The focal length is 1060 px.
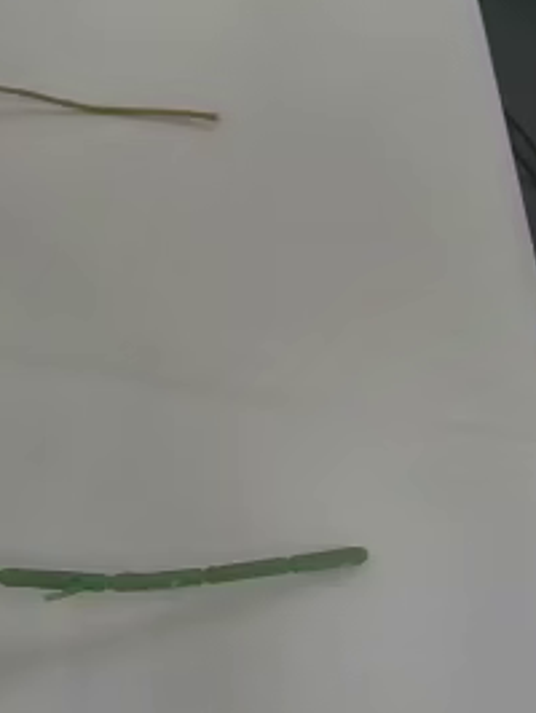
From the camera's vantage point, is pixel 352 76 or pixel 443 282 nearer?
pixel 443 282

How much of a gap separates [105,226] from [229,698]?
0.18 meters

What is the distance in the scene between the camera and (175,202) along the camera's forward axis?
433 millimetres

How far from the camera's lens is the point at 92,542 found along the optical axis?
34.8 centimetres

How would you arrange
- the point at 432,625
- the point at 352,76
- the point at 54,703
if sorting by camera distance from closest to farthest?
the point at 54,703 → the point at 432,625 → the point at 352,76

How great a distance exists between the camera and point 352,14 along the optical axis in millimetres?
535

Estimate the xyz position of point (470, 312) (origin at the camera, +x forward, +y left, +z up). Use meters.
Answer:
(0.454, -0.083, 0.020)

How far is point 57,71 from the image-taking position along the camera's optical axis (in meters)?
0.45

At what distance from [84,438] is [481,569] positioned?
14.7 centimetres

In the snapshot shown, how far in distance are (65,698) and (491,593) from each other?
154 millimetres

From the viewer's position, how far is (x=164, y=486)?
36.7cm

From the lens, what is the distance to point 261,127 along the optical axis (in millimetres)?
471

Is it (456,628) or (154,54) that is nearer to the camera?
(456,628)

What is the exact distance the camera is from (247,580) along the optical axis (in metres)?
0.36

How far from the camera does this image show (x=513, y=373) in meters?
0.44

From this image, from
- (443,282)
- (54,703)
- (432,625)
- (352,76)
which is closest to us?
(54,703)

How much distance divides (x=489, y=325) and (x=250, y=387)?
0.376ft

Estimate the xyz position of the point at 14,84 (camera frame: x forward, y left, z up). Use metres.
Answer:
(0.438, 0.109, 0.118)

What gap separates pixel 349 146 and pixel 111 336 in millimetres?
160

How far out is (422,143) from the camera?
0.50 m

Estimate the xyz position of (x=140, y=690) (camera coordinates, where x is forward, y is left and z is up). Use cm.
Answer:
(33.0, 4.0, -10.1)

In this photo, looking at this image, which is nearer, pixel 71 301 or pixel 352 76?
pixel 71 301

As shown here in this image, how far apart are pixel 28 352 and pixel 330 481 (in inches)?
4.65
